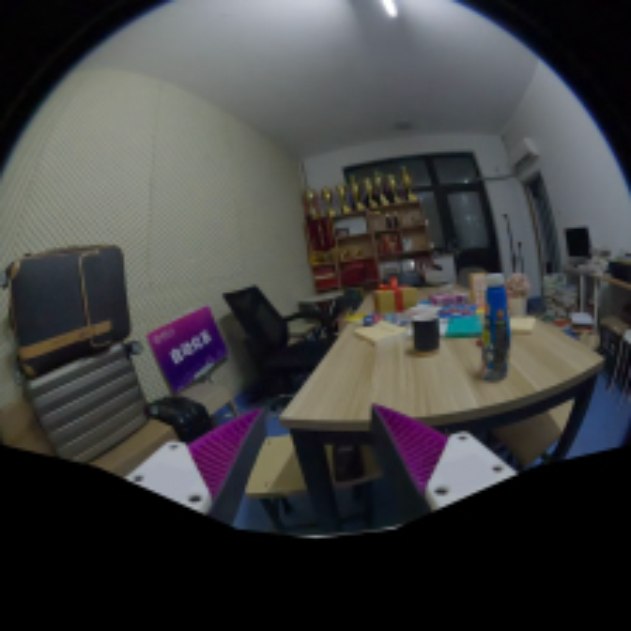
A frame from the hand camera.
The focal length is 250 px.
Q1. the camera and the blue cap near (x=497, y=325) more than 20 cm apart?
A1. Yes.

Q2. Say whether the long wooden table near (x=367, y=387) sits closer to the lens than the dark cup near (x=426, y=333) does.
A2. Yes.

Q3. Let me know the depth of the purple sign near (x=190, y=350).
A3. Depth: 147.5 cm.

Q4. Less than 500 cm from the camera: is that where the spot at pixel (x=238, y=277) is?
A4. Yes.

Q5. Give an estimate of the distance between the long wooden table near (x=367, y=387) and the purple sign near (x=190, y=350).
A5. About 135.8 cm.

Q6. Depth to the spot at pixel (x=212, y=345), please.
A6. Maybe 168.9 cm.

